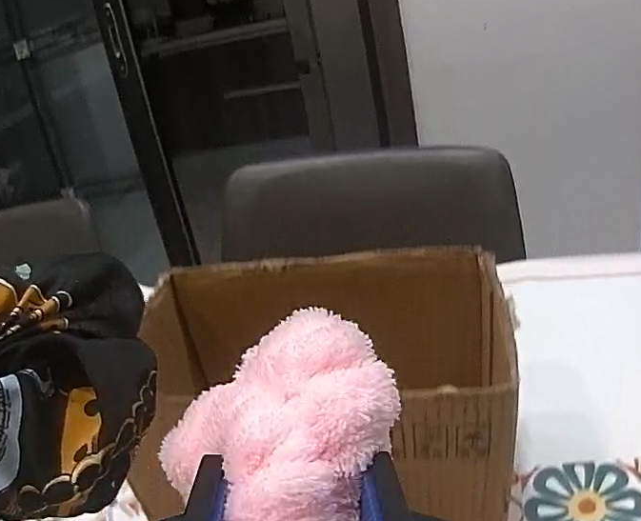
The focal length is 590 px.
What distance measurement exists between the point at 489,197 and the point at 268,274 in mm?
352

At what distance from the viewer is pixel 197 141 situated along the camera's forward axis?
354.1 centimetres

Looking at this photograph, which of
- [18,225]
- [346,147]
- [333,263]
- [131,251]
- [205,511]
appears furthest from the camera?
[131,251]

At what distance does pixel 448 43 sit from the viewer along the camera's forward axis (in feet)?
4.126

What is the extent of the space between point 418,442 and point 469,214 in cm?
43.9

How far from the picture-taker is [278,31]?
10.230ft

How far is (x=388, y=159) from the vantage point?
0.694 m

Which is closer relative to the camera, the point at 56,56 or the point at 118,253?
the point at 56,56

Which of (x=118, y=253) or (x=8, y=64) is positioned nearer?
(x=8, y=64)

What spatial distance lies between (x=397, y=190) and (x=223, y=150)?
9.855 feet

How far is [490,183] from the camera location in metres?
0.658

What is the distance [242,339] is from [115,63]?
4.300ft

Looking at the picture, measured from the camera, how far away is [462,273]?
385 mm

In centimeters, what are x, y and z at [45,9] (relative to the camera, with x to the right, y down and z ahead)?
(-77.9, -74.7, 145.7)

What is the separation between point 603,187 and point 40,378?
1.462 m

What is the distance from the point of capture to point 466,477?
0.280 m

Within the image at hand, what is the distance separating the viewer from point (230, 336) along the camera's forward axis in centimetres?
43.7

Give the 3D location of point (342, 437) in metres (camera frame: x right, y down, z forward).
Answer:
(0.004, 0.033, 0.107)

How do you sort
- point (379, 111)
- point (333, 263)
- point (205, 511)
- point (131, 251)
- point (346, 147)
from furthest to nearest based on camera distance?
point (131, 251) > point (346, 147) > point (379, 111) > point (333, 263) > point (205, 511)

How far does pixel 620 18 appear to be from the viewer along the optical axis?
113.7 cm

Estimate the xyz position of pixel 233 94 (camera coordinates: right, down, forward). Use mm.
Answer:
(-504, -990, 3371)

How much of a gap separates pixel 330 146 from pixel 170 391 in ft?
4.499

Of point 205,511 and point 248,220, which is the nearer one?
point 205,511
